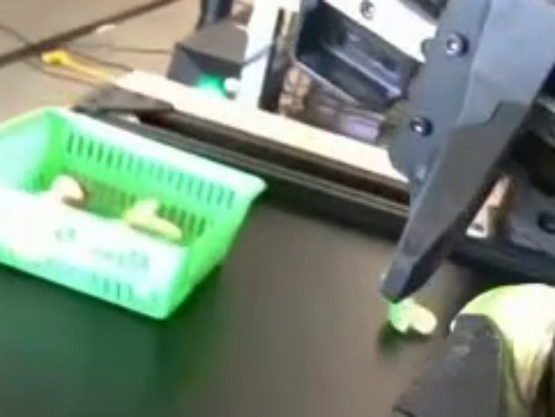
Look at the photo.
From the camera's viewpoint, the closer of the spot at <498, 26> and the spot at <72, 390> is the spot at <498, 26>.
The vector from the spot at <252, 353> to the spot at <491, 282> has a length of 220 mm.
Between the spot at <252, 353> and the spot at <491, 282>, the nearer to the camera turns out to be the spot at <252, 353>.
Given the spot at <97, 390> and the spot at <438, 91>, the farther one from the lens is the spot at <97, 390>.
